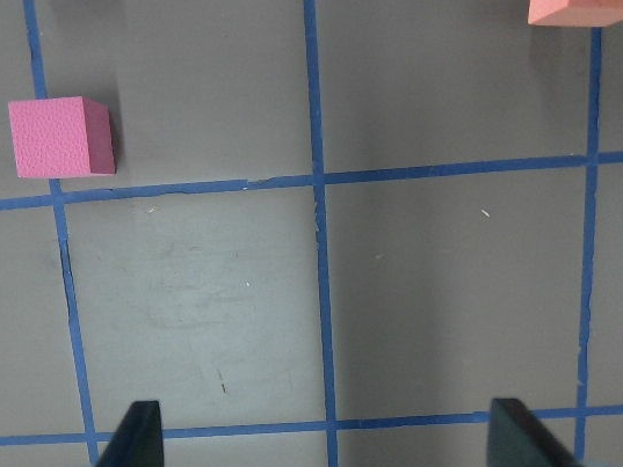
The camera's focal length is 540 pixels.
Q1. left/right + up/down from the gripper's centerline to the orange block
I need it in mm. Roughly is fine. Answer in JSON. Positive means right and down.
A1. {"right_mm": 205, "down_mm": -178}

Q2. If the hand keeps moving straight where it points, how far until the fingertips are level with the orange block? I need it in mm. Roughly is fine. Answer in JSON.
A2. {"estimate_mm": 295}

